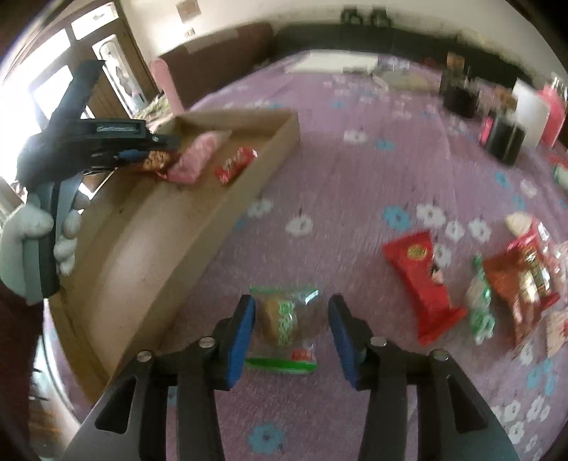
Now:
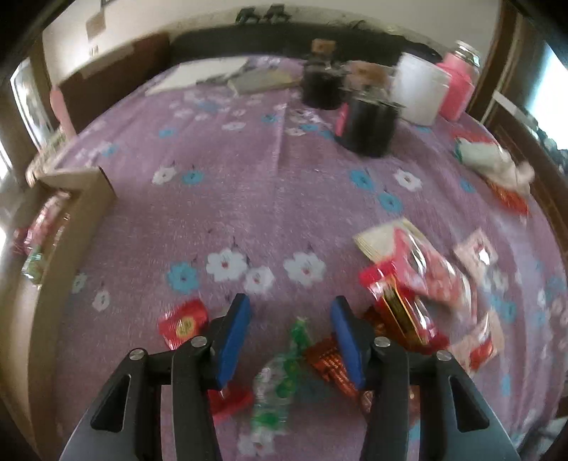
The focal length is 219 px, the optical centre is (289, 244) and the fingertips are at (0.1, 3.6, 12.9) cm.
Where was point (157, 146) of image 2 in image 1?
[334, 112]
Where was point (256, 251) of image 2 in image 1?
[450, 211]
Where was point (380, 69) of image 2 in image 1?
[512, 97]
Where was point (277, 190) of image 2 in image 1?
[455, 172]
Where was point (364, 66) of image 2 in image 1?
[504, 92]
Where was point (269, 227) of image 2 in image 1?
[455, 196]
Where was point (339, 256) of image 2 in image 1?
[496, 228]
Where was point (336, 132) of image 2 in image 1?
[481, 140]
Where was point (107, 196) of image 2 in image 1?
[295, 141]
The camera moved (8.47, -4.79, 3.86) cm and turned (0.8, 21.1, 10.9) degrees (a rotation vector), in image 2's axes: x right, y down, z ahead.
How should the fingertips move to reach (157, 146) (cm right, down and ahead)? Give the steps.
Match in image 1: (334, 112)
Lens distortion: too large to triangulate
Depth by eye ~ 19.5 cm
Right of the camera ~ -14.8 cm
Down from the camera ~ -11.0 cm
Offset = (right, down, depth) - fingertips = (-14.8, -11.0, 19.5) - (0.1, 3.6, 12.9) = (-14.9, -14.6, 6.6) cm
Between the fingers? no
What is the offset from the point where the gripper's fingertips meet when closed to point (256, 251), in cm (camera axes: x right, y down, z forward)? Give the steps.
Match in image 1: (450, 211)
Lens distortion: too large to triangulate
Depth by eye ~ 13.9 cm
Right of the camera = (x - centre x) * depth / focal length = (256 - 289) * 13.9 / 219 = -2.1 cm
Down from the camera = (y - centre y) * depth / focal length = (251 - 244) * 13.9 / 219 = 0.4 cm
Offset = (right, down, depth) - fingertips = (-2.1, 0.4, 13.9) - (0.1, 3.6, 12.9) = (-2.2, -3.2, 1.0) cm
Between the fingers? no
